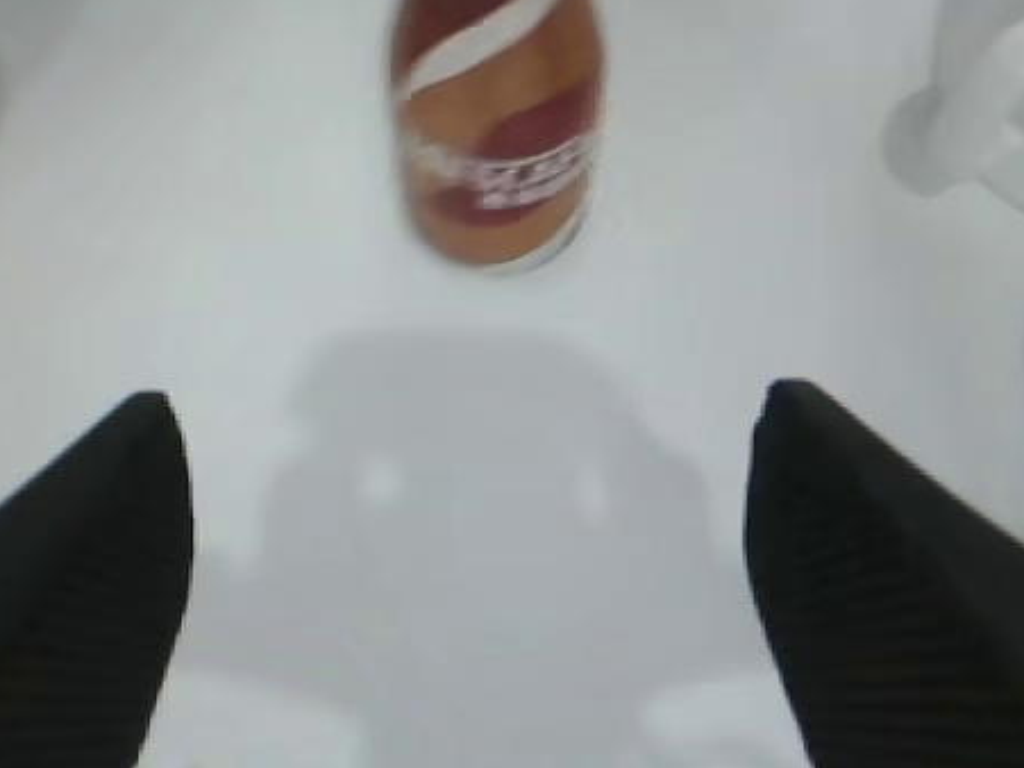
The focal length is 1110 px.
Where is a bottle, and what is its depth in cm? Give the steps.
Location: (496, 42)
Edges: (403, 2), (593, 2)
Apparent size = 593 - 403 = 190 px
True size ~ 4.1 cm
Depth = focal length * true size / apparent size = 1110 * 4.1 / 190 = 24.0 cm
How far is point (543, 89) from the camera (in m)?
0.243
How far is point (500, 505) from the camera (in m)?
0.282
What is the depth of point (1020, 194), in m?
0.322
